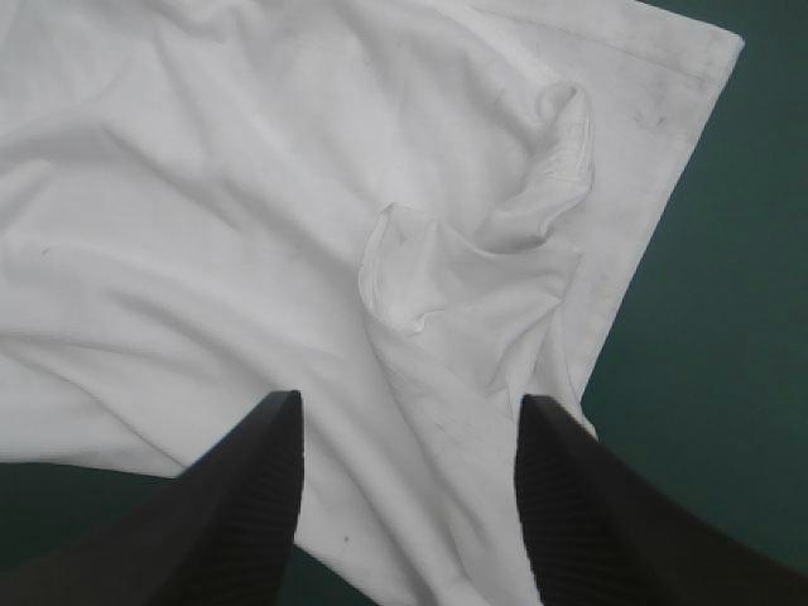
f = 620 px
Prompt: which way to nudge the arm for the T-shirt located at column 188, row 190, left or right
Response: left

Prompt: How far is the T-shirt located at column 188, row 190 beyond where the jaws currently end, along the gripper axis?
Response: about 21.2 cm

